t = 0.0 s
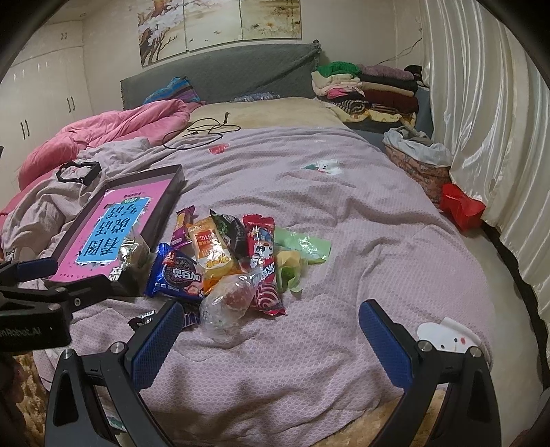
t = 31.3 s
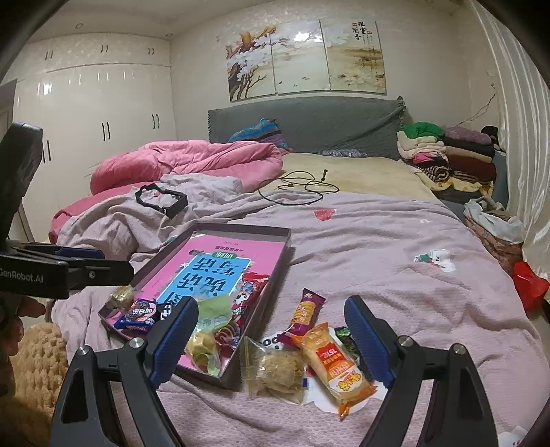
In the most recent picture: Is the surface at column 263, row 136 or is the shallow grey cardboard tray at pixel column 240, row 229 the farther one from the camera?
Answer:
the surface at column 263, row 136
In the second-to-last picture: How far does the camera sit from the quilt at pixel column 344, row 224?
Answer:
29.1 centimetres
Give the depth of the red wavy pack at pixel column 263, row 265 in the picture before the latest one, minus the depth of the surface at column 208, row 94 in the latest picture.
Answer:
-200.3 centimetres
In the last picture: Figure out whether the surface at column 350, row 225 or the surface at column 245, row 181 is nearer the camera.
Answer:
the surface at column 350, row 225
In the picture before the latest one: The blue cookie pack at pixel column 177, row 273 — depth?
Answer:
19.8 centimetres
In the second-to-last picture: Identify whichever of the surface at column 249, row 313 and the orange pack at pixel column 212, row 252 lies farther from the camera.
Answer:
the orange pack at pixel column 212, row 252
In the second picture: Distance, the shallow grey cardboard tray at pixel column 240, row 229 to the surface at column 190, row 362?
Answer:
29.2 centimetres
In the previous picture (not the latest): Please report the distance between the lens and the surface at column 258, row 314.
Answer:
18.9 centimetres
